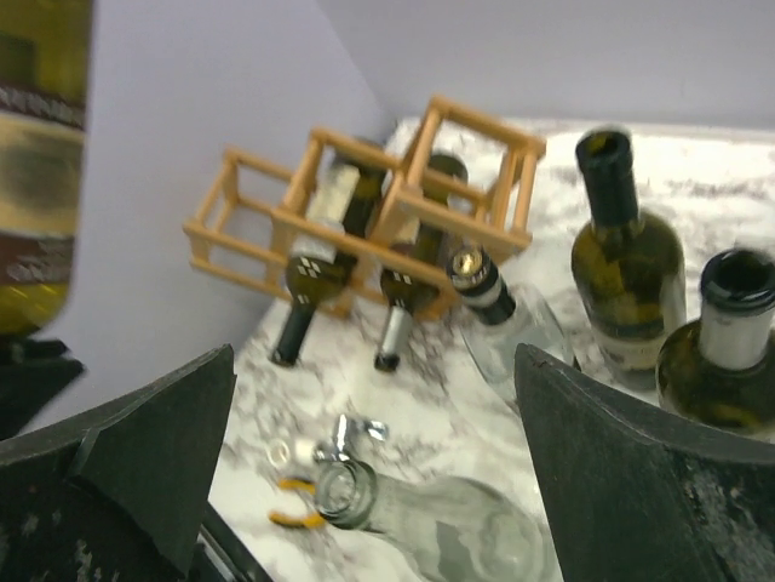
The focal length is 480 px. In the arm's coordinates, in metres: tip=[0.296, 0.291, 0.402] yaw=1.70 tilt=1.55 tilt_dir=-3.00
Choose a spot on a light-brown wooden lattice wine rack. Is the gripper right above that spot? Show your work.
Light-brown wooden lattice wine rack: at (482, 224)
Where the gripper would land: (586, 556)
Offset right in the picture ≈ 0.003 m
Offset up in the picture ≈ 0.231 m
Picture right, in the arm's axes = (cos(yaw), sin(yaw)) = (cos(1.70), sin(1.70)) = (-0.129, 0.992)
Picture up, in the arm's axes = (-sin(yaw), cos(yaw)) = (-0.992, -0.129)
Move = offset right * picture right + offset up * picture up = 0.003 * (-0.129, 0.992) + 0.231 * (-0.992, -0.129) = (-0.230, -0.027) m
Target = tip + move = (0.296, 0.291) + (-0.230, -0.027) = (0.066, 0.264) m
Length of the move = sqrt((-0.230)^2 + (-0.027)^2) = 0.232 m
Lined up (within 0.02 m)? 0.232 >= 0.02, so no
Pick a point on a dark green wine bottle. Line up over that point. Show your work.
Dark green wine bottle: at (407, 296)
Where the gripper would land: (586, 556)
Offset right in the picture ≈ -0.119 m
Offset up in the picture ≈ 0.265 m
Picture right, in the arm's axes = (cos(yaw), sin(yaw)) = (cos(1.70), sin(1.70)) = (-0.129, 0.992)
Picture up, in the arm's axes = (-sin(yaw), cos(yaw)) = (-0.992, -0.129)
Move = offset right * picture right + offset up * picture up = -0.119 * (-0.129, 0.992) + 0.265 * (-0.992, -0.129) = (-0.248, -0.152) m
Target = tip + move = (0.296, 0.291) + (-0.248, -0.152) = (0.048, 0.139) m
Length of the move = sqrt((-0.248)^2 + (-0.152)^2) = 0.291 m
Lined up before moving (within 0.02 m)? 0.291 >= 0.02, so no
